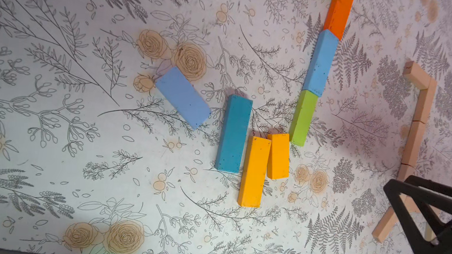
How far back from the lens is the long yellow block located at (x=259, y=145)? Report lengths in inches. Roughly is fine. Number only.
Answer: 10
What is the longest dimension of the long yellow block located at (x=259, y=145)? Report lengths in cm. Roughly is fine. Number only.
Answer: 9
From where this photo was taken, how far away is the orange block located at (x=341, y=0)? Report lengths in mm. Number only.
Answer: 289
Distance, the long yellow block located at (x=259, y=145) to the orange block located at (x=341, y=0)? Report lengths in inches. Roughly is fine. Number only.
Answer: 9
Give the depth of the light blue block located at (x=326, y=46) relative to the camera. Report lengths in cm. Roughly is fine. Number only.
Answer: 29
